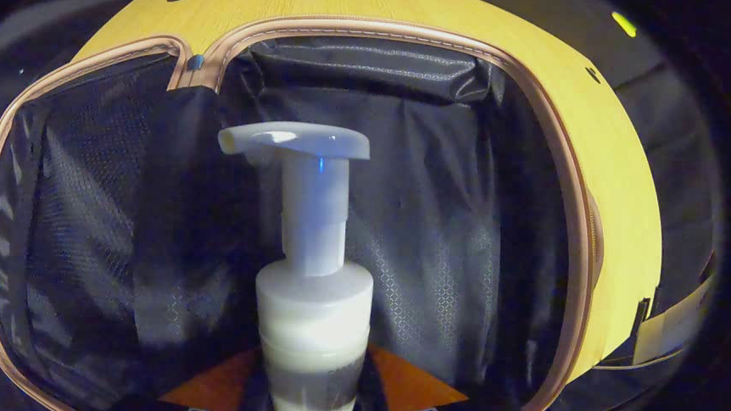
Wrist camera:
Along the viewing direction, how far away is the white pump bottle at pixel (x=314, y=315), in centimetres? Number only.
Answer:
7.5
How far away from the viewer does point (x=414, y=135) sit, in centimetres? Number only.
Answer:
19.2
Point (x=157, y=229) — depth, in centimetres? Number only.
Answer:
10.1
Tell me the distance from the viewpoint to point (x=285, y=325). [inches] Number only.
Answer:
3.0
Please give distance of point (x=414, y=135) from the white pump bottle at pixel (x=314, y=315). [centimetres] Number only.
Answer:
16.0
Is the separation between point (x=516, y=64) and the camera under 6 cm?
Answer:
No.
